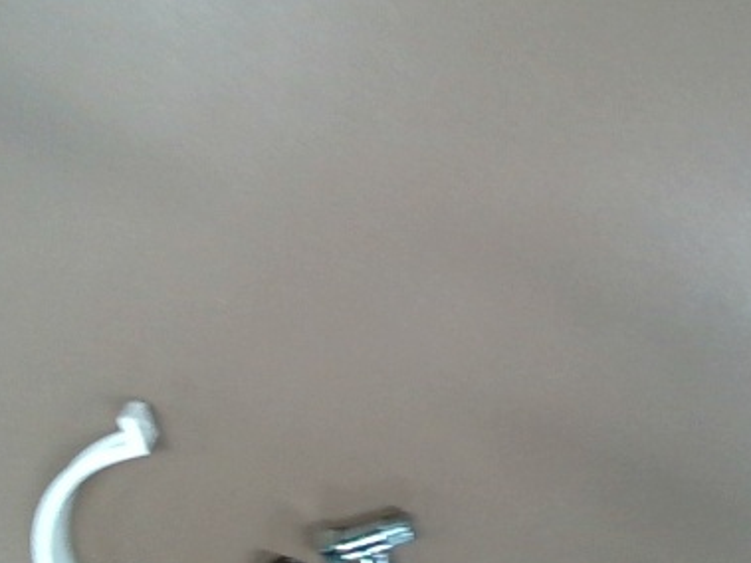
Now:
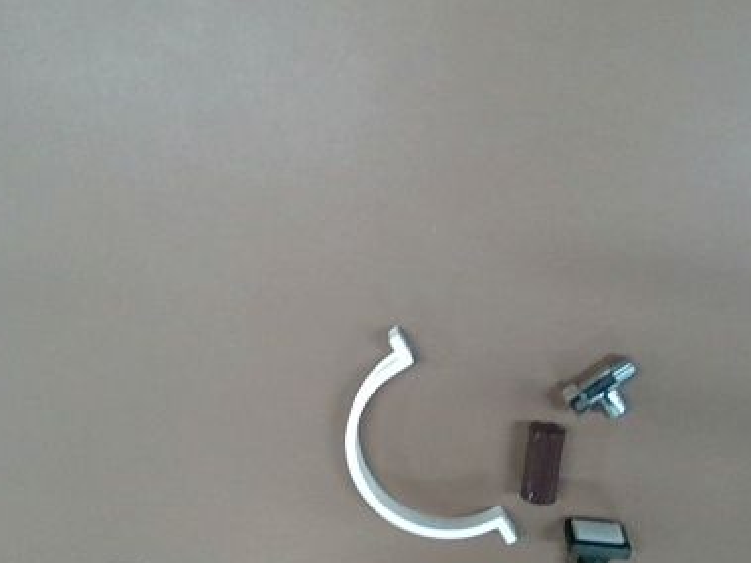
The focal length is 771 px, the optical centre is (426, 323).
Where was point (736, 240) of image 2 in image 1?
[575, 422]
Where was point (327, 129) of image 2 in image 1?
[117, 137]
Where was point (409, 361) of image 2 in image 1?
[145, 449]
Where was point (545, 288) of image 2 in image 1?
[337, 409]
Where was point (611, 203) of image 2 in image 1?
[442, 335]
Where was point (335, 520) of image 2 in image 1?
out of view
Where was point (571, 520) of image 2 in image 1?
out of view
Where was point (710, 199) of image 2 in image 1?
[559, 366]
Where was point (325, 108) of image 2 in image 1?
[121, 110]
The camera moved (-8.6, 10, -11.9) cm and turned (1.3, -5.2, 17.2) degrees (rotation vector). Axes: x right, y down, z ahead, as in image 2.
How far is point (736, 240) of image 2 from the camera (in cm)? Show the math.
Same point in image 1: (575, 422)
Lens distortion: small
Corrected for the turn = (575, 422) rotated by (-1.3, 5.2, -17.2) degrees = (675, 382)
Parallax in y = 382 - 240 = 142 px
Pixels from centre = 382 - 323 = 59 px
Depth = (focal length * move down - pixels from centre * move ahead) / parallax = (771 * 10 - 59 * (-11.9)) / 142 = (7710 - (-702.1)) / 142 = 8412.1 / 142 = 59.2 cm
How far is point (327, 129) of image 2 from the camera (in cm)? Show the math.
Same point in image 1: (117, 137)
Lens distortion: small
Corrected for the turn = (117, 137) rotated by (-1.3, 5.2, -17.2) degrees = (159, 247)
Parallax in x = 159 - 327 = -168 px
Pixels from centre = 159 - 426 = -267 px
Depth = (focal length * move right - pixels from centre * move ahead) / parallax = (771 * (-8.6) - (-267) * (-11.9)) / (-168) = (-6630.6 - 3177.3) / (-168) = -9807.9 / (-168) = 58.4 cm
